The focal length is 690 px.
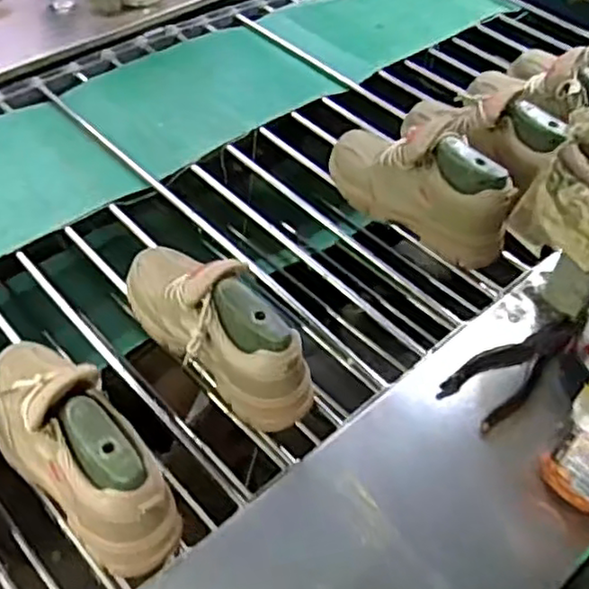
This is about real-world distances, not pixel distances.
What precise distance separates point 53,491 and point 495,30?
4.188 ft

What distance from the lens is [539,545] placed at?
66.3 cm

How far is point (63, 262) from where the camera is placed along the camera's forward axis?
4.583 feet

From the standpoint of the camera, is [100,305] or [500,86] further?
[100,305]

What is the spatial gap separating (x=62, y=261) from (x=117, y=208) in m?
0.47

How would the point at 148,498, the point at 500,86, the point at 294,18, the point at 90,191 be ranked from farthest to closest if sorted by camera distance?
1. the point at 294,18
2. the point at 500,86
3. the point at 90,191
4. the point at 148,498

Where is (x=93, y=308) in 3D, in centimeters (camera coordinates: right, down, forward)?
(-38.7, 2.8, 131.1)

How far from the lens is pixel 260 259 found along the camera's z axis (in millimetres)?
1403

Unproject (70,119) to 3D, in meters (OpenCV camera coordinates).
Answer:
(-0.375, -0.293, 1.146)

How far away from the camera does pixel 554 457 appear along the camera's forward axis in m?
0.64

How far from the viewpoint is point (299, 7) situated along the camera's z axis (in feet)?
4.95

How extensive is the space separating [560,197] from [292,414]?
0.35 m

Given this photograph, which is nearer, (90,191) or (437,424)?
(437,424)

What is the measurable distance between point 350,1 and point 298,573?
1285mm

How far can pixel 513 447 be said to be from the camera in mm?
709

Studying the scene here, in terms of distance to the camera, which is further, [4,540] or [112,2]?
[112,2]

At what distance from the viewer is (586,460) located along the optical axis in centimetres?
60.6

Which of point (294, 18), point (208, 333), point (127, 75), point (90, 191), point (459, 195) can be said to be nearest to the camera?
point (208, 333)

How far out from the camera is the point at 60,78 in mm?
1220

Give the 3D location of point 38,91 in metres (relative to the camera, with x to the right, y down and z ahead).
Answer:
(-0.448, -0.354, 1.194)

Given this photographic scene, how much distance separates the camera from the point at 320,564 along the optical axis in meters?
0.60

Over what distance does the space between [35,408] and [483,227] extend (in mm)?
594

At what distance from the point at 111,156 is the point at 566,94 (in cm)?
69.4
